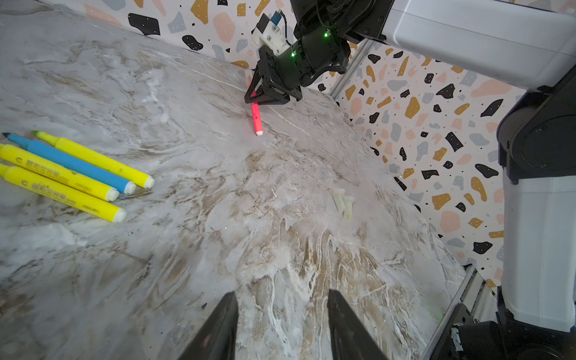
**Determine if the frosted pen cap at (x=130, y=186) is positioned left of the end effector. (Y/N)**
Y

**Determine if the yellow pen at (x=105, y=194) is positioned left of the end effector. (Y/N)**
Y

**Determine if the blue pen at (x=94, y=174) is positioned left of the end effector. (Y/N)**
Y

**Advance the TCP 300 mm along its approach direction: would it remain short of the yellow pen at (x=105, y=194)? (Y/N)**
N

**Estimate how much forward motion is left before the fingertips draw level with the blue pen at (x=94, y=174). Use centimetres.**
15 cm

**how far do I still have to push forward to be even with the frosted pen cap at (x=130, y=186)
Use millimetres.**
149 mm

